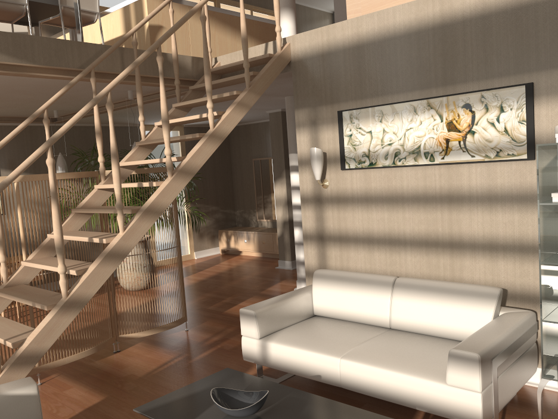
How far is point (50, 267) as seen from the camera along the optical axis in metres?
3.56

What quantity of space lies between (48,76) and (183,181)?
1447 mm

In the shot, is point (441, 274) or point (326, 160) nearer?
point (441, 274)

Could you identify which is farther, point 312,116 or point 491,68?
point 312,116

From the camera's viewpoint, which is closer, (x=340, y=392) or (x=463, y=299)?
(x=463, y=299)

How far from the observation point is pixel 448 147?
3.76 m

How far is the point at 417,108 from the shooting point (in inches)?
153

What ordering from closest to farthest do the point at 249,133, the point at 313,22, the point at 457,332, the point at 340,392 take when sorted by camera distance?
the point at 457,332 → the point at 340,392 → the point at 249,133 → the point at 313,22

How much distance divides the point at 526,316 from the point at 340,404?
1.29m

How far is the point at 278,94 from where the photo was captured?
20.1 feet

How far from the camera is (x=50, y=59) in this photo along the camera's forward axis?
419cm

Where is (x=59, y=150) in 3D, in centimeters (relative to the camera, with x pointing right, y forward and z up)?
(-320, 778, 86)

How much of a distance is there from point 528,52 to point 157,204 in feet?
8.61

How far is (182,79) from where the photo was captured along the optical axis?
513cm

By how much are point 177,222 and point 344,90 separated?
6.83 ft

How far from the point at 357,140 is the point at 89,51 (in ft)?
7.70

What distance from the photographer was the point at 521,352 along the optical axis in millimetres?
3074

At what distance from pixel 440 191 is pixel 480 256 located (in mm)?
547

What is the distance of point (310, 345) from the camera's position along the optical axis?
11.4 feet

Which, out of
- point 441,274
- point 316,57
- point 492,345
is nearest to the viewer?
point 492,345

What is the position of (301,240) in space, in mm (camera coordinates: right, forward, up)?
(276, 6518, -379)

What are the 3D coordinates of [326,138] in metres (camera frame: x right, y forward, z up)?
(0.41, 4.50, 0.61)

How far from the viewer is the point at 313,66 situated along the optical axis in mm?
4514
